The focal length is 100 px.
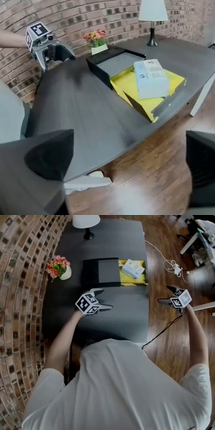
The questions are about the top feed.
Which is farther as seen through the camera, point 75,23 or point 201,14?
point 201,14

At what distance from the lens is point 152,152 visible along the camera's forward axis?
0.869m

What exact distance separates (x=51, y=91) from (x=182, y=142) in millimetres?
1167

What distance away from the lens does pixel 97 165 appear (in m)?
0.243

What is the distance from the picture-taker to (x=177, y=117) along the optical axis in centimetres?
96.6

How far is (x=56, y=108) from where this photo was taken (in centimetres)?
41.9

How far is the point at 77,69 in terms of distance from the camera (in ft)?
2.044

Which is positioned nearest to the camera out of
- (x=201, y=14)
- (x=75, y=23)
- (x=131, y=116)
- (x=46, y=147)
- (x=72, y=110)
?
(x=46, y=147)

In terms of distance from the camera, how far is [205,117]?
2.702ft

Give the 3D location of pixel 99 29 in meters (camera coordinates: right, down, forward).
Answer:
(-0.079, -0.528, 0.550)

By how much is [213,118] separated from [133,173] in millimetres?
1082

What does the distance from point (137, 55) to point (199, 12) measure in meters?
2.023

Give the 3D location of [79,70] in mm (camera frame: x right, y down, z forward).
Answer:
(-191, -235, 607)

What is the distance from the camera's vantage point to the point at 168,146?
84.0 cm

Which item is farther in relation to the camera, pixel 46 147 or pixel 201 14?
pixel 201 14

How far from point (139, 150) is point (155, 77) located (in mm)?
866

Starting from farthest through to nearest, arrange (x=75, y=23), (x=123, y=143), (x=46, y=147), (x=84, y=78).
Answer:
(x=75, y=23) → (x=84, y=78) → (x=123, y=143) → (x=46, y=147)

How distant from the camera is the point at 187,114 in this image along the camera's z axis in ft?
3.082

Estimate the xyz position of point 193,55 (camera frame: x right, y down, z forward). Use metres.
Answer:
(0.524, -0.304, 0.401)

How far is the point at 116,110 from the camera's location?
32.9cm

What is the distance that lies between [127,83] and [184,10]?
1.622m

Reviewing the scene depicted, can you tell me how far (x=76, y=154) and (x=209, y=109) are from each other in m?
1.457

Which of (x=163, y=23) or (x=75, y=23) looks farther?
(x=163, y=23)
